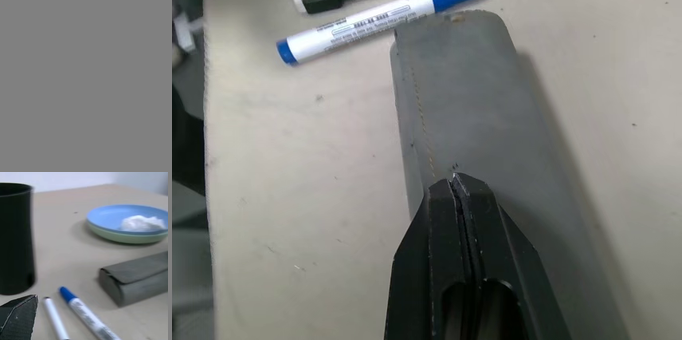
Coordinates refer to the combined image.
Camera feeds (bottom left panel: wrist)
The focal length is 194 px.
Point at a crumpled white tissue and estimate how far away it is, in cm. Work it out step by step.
Location: (143, 222)
Endpoints: (121, 223), (164, 223)
Span in pixels = 164 - 121 = 43 px
Real span ≈ 7.8 cm
Depth = focal length * real span / span in pixels = 194 * 7.8 / 43 = 35.2 cm
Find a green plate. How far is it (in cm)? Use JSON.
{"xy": [126, 237], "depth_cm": 35.2}
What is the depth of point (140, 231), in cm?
34.2
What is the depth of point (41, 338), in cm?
18.9
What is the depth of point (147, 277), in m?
0.23
